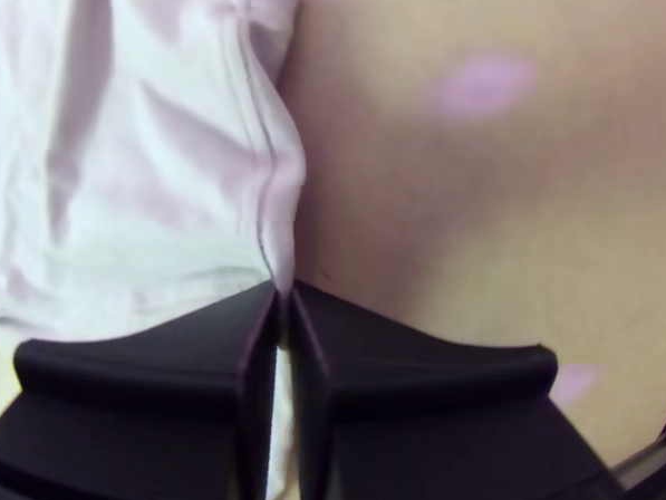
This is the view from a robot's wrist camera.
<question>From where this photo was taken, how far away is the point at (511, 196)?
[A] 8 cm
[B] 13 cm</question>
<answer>B</answer>
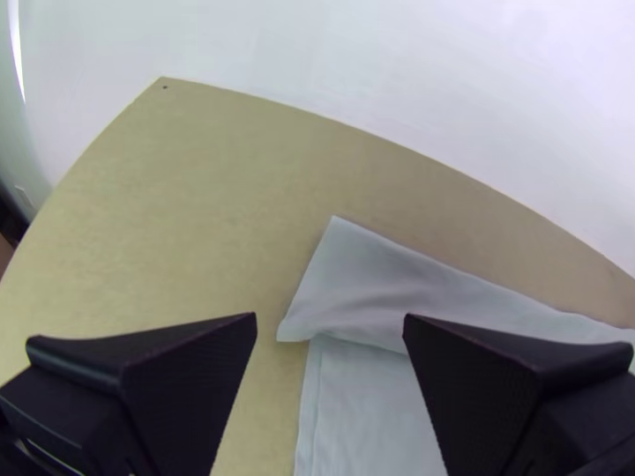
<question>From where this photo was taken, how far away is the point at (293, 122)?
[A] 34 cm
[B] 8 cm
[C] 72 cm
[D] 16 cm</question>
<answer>A</answer>
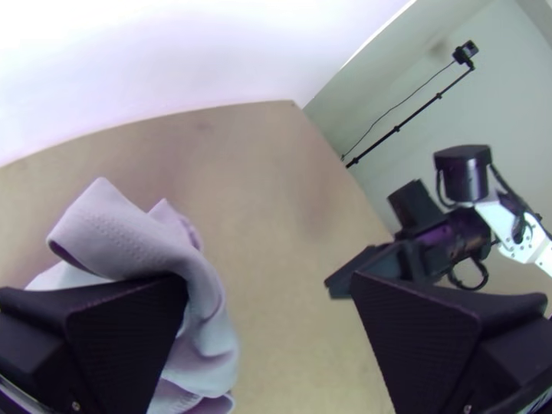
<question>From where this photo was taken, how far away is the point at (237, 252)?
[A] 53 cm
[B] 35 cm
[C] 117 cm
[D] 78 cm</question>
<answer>B</answer>
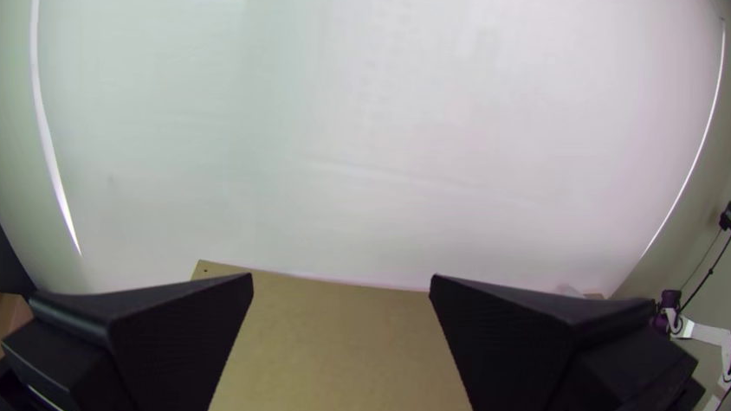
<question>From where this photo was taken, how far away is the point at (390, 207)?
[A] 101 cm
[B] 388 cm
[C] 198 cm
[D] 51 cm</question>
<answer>D</answer>
